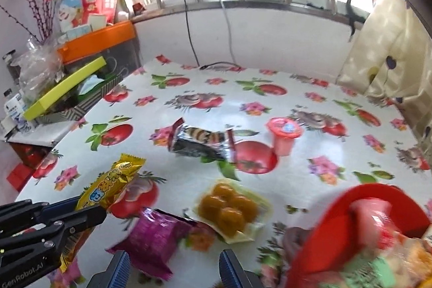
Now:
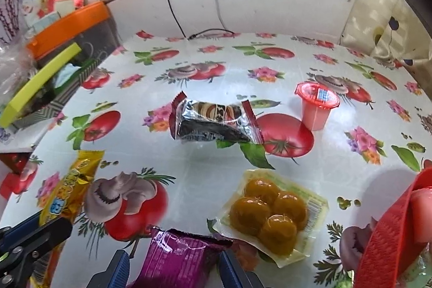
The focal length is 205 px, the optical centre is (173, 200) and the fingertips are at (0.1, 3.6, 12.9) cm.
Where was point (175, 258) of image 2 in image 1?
[155, 224]
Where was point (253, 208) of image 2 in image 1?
[215, 203]
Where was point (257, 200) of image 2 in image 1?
[219, 198]
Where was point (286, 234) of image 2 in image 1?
[233, 220]
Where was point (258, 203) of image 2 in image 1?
[220, 200]
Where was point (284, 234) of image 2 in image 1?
[232, 219]
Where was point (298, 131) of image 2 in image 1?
[266, 156]
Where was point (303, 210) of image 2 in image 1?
[252, 208]
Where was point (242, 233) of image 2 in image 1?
[205, 218]
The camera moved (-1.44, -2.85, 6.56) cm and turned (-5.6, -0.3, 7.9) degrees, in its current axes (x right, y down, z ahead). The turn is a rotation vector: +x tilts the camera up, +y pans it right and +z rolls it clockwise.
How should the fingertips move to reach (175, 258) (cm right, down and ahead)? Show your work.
Same point in image 1: (155, 224)
Lens distortion: small
Without the rotation = (155, 224) rotated by (5.6, 0.3, -7.9) degrees = (158, 206)
Parallax in y = 206 - 258 = -52 px
Pixels from centre = 206 - 200 = 6 px
Depth = (focal length * move down - pixels from centre * move ahead) / parallax = (205 * (-2.85) - 6 * 6.56) / (-52) = (-584.25 - 39.36) / (-52) = -623.61 / (-52) = 12.0 cm
Right of the camera = (x - centre x) * depth / focal length = (175 - 173) * 12.0 / 205 = 0.1 cm
Down from the camera = (y - centre y) * depth / focal length = (258 - 200) * 12.0 / 205 = 3.4 cm
Offset = (right, down, depth) - fingertips = (0.1, 3.4, 12.0) - (0.1, 3.6, 12.9) = (0.0, -0.2, -0.9) cm
Between the fingers? yes
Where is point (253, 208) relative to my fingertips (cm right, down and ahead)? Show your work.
Same point in image 1: (215, 203)
Lens distortion: too large to triangulate
Depth by eye ~ 13.0 cm
Right of the camera ~ 5.4 cm
Down from the camera ~ 0.5 cm
Offset = (right, down, depth) - fingertips = (5.4, 0.5, 13.0) - (0.1, 3.6, 12.9) = (5.3, -3.1, 0.1) cm
Between the fingers? no
